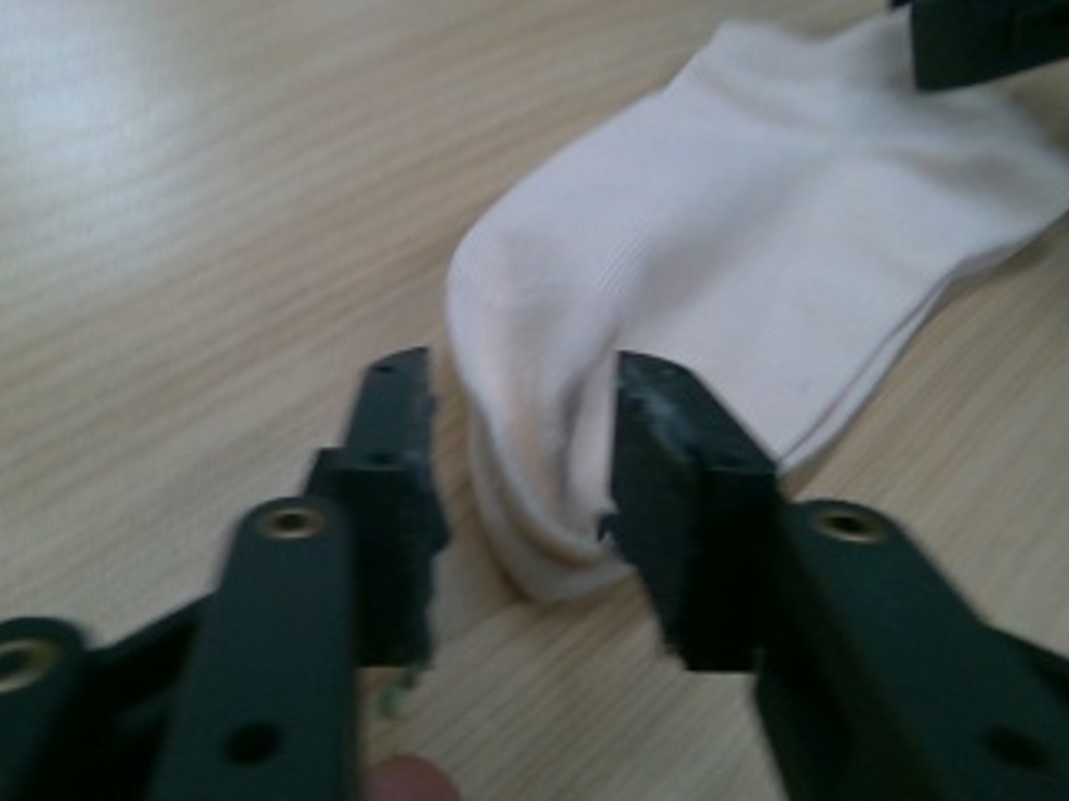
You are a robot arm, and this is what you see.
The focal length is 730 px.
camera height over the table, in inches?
4.4 inches.
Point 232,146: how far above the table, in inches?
0.0 inches.
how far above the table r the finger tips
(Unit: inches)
0.6 inches.
